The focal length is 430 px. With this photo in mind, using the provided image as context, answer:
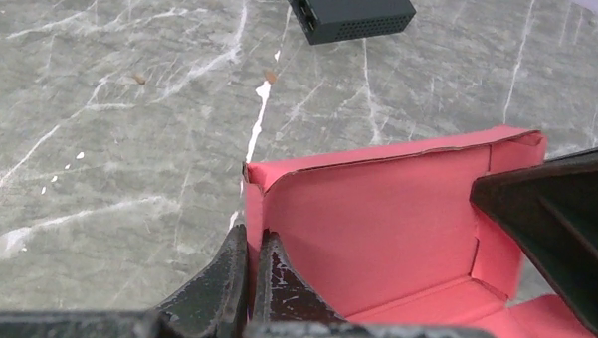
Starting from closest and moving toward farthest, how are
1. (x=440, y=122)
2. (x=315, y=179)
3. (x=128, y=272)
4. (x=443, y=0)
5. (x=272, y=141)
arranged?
(x=315, y=179) → (x=128, y=272) → (x=272, y=141) → (x=440, y=122) → (x=443, y=0)

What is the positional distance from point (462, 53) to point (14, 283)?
0.41 m

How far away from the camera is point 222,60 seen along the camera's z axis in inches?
12.78

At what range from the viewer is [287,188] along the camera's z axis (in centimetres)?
15.2

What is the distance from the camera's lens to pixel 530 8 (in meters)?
0.50

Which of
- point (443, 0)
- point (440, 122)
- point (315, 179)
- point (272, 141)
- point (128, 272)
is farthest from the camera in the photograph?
point (443, 0)

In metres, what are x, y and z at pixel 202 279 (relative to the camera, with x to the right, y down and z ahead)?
(-0.022, 0.025, 0.096)

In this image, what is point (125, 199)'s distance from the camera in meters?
0.25

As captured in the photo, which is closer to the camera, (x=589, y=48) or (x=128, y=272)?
(x=128, y=272)

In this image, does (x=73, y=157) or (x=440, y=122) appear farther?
(x=440, y=122)

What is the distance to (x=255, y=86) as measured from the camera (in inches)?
12.73

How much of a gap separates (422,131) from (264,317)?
12.17 inches

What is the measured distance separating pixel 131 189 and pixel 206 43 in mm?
132

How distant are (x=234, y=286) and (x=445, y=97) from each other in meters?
0.34

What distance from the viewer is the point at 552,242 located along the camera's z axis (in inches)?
6.73

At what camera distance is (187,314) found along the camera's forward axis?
0.248ft

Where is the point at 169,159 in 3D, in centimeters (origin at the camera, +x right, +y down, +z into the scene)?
(-8.4, -0.6, 27.5)

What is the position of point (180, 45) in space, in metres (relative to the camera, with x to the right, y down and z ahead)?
(-0.088, -0.092, 0.318)

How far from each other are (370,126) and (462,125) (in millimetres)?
91

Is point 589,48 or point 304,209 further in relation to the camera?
point 589,48

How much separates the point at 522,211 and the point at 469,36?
307 mm

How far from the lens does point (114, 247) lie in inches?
9.44

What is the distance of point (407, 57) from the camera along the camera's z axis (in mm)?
394
